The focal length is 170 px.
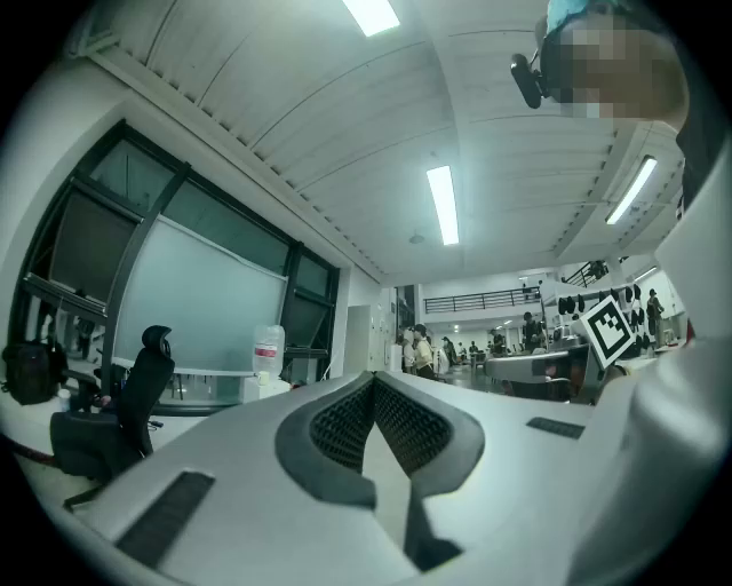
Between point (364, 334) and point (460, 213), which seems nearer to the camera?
point (460, 213)

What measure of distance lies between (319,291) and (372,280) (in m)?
1.224

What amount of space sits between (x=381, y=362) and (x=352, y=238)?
2.005 m

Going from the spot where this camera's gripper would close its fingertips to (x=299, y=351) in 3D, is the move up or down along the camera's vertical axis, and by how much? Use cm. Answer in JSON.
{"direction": "down", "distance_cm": 73.1}

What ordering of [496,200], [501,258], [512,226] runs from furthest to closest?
[501,258] > [512,226] > [496,200]

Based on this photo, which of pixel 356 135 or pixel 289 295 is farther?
pixel 289 295

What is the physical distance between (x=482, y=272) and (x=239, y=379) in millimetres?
4337

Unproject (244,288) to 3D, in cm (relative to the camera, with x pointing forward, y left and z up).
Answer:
(160.6, 131.9, 2.1)

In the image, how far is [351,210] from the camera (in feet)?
6.861

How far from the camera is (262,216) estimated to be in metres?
1.783

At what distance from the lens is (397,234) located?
2.494m

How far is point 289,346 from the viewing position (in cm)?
226.7

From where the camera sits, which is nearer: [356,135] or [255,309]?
[356,135]

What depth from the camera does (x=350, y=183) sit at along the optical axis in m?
1.698

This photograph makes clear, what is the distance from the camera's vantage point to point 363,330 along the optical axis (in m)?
2.440

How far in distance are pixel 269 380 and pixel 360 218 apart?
2114 millimetres

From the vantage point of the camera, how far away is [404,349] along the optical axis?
3629 millimetres

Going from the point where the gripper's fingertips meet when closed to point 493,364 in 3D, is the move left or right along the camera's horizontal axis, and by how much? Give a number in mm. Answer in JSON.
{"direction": "right", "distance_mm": 129}

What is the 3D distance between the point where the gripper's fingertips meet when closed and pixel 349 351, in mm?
2477

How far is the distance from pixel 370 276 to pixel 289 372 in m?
2.300

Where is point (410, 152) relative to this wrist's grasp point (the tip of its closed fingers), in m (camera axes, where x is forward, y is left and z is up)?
(1.196, -0.367, 1.311)

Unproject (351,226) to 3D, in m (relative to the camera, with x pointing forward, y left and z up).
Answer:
(2.400, 0.245, 0.938)

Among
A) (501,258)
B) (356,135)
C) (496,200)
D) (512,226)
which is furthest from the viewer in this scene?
(501,258)

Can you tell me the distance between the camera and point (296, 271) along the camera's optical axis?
2.177 metres

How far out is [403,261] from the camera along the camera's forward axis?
3292 mm

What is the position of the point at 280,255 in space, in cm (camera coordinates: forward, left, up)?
(216.3, 118.4, 47.5)

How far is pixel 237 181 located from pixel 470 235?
2.959 metres
